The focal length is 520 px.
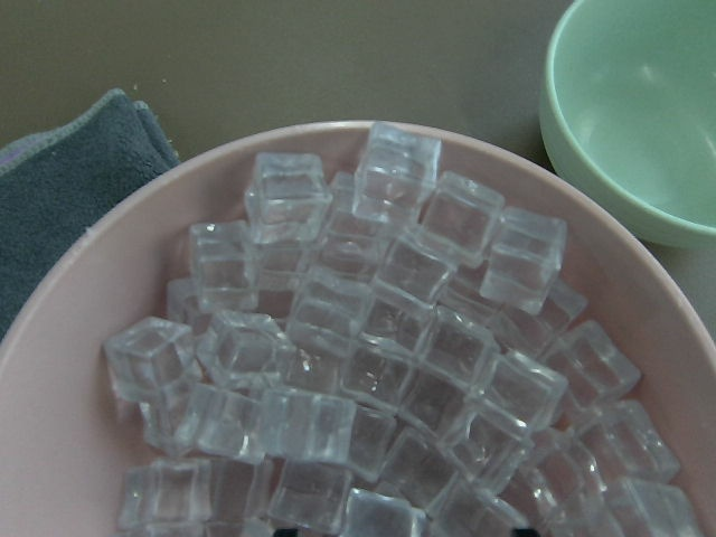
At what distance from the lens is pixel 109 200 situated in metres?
0.247

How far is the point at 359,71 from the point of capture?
0.938ft

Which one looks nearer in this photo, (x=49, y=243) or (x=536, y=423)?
(x=536, y=423)

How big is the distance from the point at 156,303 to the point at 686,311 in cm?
16.7

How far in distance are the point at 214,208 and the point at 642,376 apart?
0.479ft

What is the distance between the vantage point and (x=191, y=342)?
18.1 centimetres

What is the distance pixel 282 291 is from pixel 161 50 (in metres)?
0.186

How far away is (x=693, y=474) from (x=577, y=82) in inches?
7.04

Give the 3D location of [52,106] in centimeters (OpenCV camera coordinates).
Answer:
(-16.4, -8.5, 27.5)

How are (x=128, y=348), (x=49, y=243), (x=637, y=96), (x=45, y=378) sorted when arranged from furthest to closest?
(x=637, y=96)
(x=49, y=243)
(x=128, y=348)
(x=45, y=378)

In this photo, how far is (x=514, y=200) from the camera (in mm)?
164

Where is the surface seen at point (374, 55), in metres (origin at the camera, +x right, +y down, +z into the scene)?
(0.008, -0.118, 0.289)

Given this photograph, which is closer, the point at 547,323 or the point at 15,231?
the point at 547,323

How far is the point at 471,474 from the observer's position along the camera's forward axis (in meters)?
0.176

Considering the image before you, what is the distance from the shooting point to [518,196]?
0.538 ft

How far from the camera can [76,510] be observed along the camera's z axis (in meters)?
0.151

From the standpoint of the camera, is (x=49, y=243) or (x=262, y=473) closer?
(x=262, y=473)

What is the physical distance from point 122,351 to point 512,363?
0.423 feet

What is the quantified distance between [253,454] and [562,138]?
0.554 ft

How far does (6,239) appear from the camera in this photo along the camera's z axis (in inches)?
9.46

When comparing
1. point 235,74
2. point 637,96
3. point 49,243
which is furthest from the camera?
point 235,74

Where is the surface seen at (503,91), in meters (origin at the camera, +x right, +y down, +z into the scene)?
(0.079, -0.096, 0.282)

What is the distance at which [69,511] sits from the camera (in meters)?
0.148
